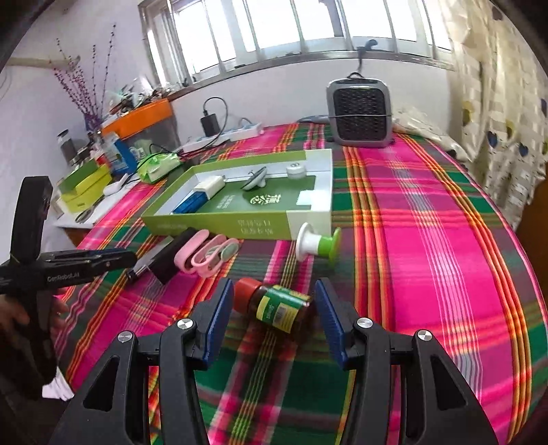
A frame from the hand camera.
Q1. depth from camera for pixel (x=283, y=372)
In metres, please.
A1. about 0.111m

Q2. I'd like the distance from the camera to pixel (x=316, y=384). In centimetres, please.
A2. about 10.0cm

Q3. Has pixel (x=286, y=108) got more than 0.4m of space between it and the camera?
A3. yes

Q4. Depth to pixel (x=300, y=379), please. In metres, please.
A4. about 0.105m

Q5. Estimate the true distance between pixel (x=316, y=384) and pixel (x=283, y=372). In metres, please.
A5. about 0.023m

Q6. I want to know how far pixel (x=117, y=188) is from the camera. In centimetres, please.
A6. about 51.7cm

